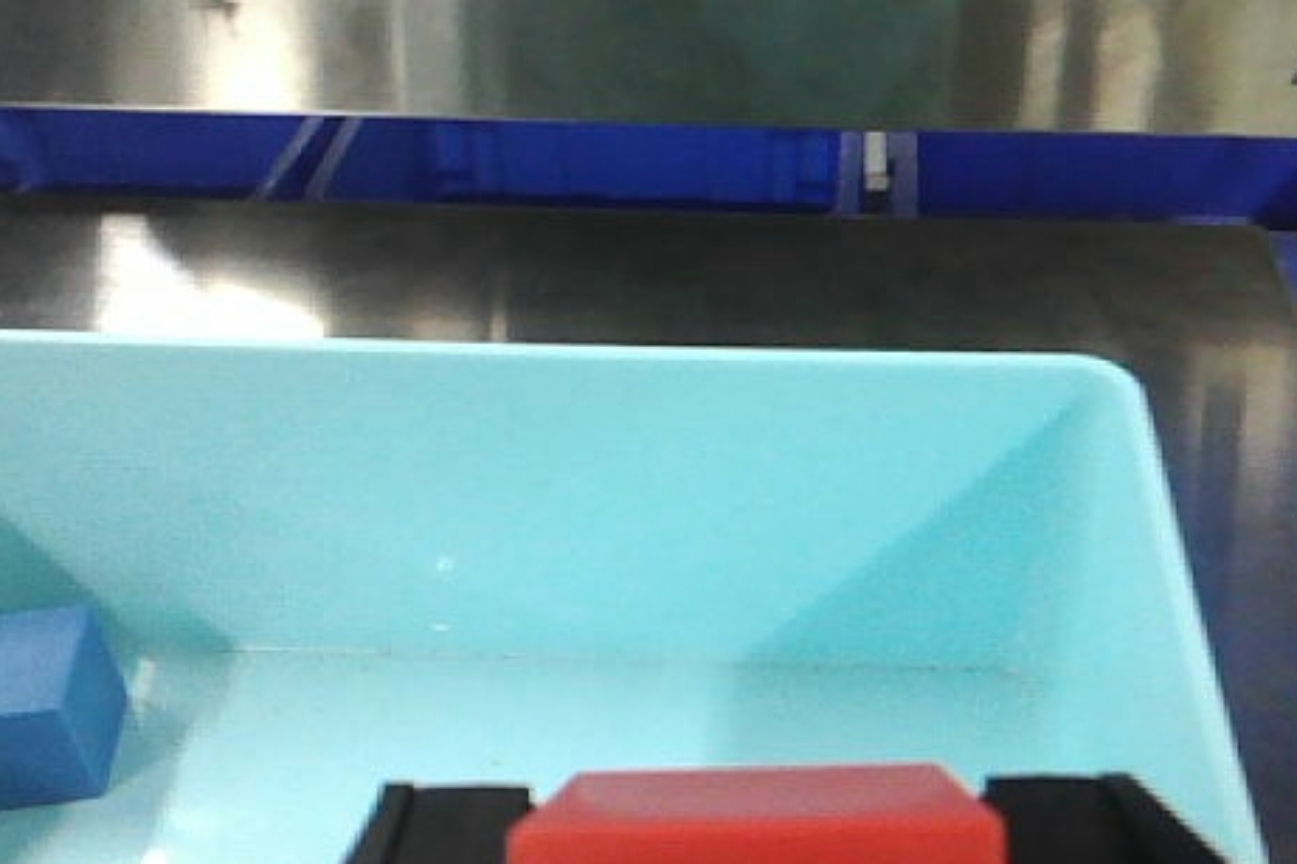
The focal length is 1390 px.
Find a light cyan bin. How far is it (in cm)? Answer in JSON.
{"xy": [367, 561], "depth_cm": 36.4}
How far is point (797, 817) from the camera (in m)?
0.089
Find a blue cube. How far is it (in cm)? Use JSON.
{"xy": [23, 702], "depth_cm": 32.5}
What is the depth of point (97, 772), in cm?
34.4
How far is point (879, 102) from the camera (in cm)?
52.5
